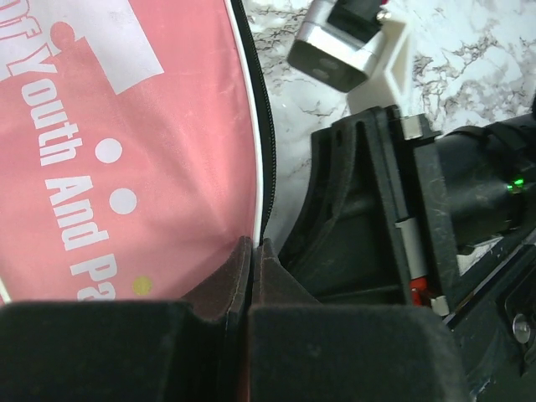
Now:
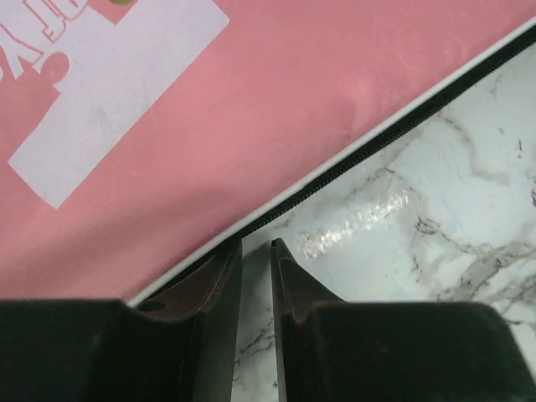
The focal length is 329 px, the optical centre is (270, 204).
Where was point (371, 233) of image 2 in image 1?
hidden
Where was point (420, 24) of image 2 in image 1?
hidden
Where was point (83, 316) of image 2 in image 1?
on the gripper
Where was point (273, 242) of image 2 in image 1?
on the gripper
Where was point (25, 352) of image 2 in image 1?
on the gripper
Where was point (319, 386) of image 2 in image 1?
on the gripper
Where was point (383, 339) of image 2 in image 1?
on the gripper
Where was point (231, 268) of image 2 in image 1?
on the gripper
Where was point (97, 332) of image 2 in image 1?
on the gripper
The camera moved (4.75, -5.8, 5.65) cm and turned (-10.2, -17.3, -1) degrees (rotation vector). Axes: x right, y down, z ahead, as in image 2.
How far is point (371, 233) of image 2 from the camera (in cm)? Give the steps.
Same point in image 1: hidden, so can't triangulate
Depth by eye: about 16.4 cm
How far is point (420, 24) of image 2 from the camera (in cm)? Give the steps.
Same point in image 1: hidden, so can't triangulate
Depth by eye: about 16.4 cm
